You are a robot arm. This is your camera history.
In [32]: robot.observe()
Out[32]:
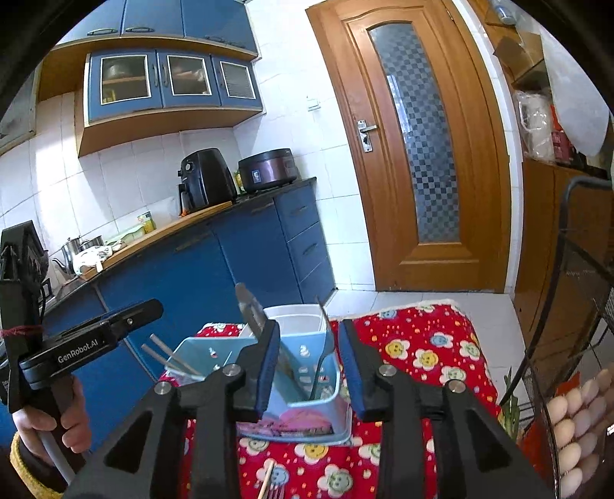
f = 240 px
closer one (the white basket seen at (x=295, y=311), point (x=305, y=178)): the white basket seen at (x=295, y=311)
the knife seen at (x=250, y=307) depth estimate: 0.23 meters
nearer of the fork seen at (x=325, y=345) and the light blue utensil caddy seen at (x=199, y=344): the fork
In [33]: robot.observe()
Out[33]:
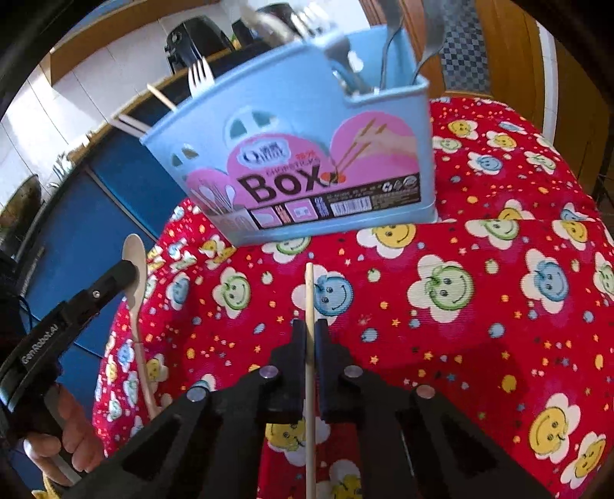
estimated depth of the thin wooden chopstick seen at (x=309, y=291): 0.14 meters
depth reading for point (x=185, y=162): 0.13 meters
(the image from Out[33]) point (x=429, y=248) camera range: 0.13 meters
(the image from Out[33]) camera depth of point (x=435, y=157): 0.19 meters
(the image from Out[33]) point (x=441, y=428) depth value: 0.05 meters
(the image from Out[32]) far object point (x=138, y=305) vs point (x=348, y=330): point (x=138, y=305)
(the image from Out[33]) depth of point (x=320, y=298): 0.15 meters
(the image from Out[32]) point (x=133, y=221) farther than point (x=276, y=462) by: 0.71 meters
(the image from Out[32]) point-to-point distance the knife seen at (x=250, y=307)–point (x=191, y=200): 0.95 meters
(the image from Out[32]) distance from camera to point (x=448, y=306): 0.38 meters
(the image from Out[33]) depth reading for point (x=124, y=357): 0.19 meters
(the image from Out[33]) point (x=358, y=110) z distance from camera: 0.10 meters
